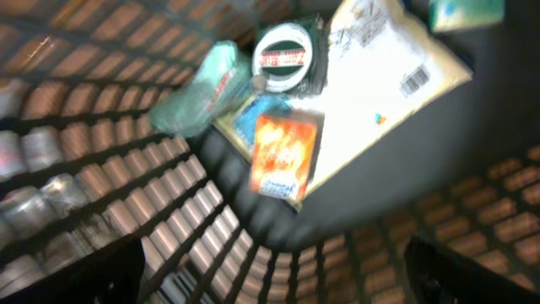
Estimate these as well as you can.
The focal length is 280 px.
Prompt: With y pointing up, when moving the mouse from the orange packet at 283,156 to the barcode, is the vertical offset negative or positive?
Response: positive

Prompt: With y measured upward from the image's bottom edge, is the y of the orange packet at 283,156 less than the y of the barcode?
Response: yes

Prompt: If a spotlight sweeping sideways lit the orange packet at 283,156 first and then the soft green pouch, which way was it moving, left or right?
Response: left

Prompt: Does nudging the orange packet at 283,156 on its right side, as the camera sees it, move it farther or closer, relative to the barcode?
Response: farther

Prompt: If you cropped inward from the left edge of this photo, which would be cut off first, the soft green pouch or the barcode?
Response: the soft green pouch

Prompt: After exchanging the two side halves of this picture, would the right half contain the part of the big white bag at 380,93?
Response: no

